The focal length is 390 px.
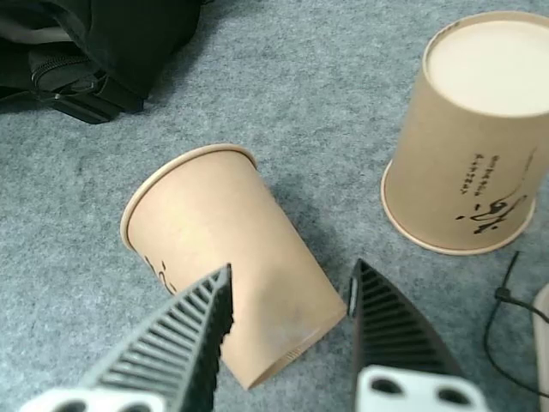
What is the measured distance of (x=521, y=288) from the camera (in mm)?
185

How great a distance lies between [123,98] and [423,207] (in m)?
0.213

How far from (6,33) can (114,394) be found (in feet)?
0.847

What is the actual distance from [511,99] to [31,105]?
1.170ft

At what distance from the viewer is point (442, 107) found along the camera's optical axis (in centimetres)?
13.9

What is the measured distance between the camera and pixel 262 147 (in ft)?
0.852

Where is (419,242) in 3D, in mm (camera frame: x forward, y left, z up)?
(203, -77, -18)

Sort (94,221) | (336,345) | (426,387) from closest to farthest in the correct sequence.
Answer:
(426,387)
(336,345)
(94,221)

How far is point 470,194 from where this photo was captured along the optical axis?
16.1 cm

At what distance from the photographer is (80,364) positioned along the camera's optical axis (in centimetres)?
21.1

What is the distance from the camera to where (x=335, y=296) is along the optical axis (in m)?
0.161

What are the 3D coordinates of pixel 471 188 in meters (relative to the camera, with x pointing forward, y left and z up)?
(0.158, -0.081, 0.008)

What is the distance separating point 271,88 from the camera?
0.935ft

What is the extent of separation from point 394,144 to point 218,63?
6.27 inches

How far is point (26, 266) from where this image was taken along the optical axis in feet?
0.823

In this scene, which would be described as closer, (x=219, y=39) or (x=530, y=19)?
(x=530, y=19)

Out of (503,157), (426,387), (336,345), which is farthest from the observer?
(336,345)

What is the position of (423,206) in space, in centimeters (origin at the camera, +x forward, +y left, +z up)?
(18.3, -7.1, 0.0)

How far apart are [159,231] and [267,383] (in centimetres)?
9.0

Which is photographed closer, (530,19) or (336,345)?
(530,19)

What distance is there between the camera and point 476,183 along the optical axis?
0.155 m

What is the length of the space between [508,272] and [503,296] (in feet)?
0.043

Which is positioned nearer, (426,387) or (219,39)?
(426,387)
